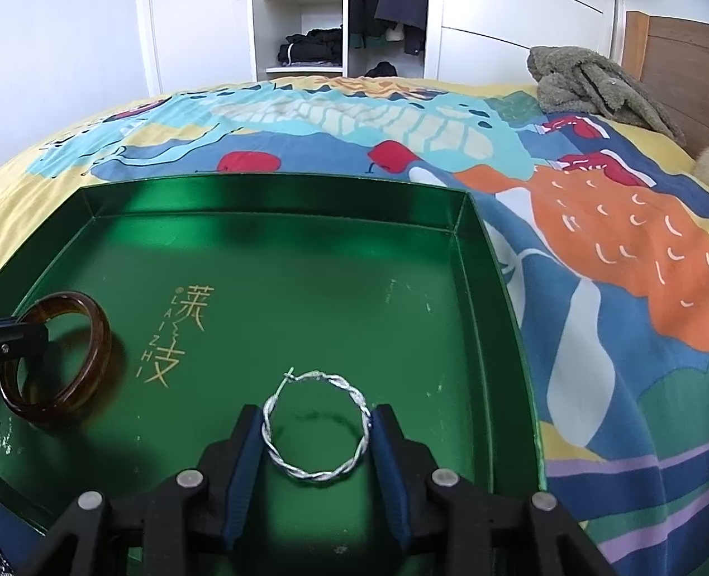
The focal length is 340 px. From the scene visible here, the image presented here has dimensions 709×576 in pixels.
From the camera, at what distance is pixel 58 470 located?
0.292 feet

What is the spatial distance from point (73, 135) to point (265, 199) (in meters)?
0.744

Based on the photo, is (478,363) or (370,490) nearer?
(370,490)

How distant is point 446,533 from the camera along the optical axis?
0.058 m

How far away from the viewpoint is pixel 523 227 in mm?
209

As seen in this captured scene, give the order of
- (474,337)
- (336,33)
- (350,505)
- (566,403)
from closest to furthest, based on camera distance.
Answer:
(350,505)
(566,403)
(474,337)
(336,33)

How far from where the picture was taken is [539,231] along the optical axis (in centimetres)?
20.9

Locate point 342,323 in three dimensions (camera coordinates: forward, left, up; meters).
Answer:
(0.161, 0.006, -0.017)

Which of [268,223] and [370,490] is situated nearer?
[370,490]

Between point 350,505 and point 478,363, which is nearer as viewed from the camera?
point 350,505

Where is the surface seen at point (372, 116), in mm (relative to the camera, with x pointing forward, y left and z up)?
(421, -29, 231)

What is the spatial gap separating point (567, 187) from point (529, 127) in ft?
0.847

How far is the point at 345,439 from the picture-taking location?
0.119 metres

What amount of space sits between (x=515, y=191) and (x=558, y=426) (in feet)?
0.630

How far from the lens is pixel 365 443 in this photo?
117mm

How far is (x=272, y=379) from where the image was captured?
0.136 meters

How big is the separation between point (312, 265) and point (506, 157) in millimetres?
291

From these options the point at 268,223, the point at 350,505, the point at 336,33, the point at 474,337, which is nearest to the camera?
the point at 350,505

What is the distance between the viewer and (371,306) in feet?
0.558

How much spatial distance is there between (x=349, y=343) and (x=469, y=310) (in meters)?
0.067

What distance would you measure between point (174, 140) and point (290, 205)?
0.277 m

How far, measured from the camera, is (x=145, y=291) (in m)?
0.169

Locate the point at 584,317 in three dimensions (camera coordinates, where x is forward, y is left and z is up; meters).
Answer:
(0.147, -0.119, -0.012)
